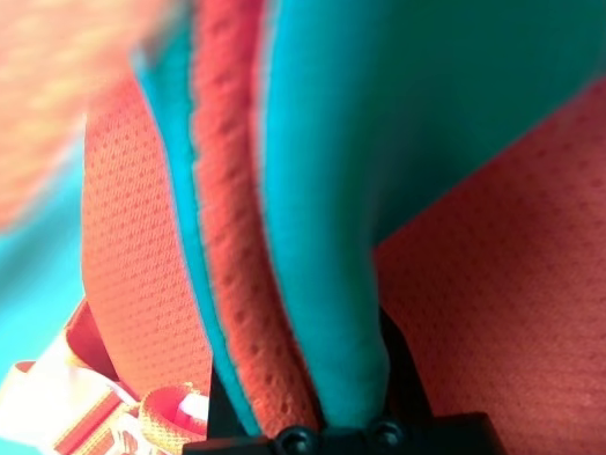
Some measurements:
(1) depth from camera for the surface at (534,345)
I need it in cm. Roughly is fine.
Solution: 11 centimetres
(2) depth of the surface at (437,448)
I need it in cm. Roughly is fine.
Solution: 7 centimetres
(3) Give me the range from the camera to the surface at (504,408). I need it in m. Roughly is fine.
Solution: 0.11 metres
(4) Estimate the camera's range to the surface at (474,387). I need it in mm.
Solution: 115 millimetres
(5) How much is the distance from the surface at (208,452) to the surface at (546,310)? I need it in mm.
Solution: 87 millimetres
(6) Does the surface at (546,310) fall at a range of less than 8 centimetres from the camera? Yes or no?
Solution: no
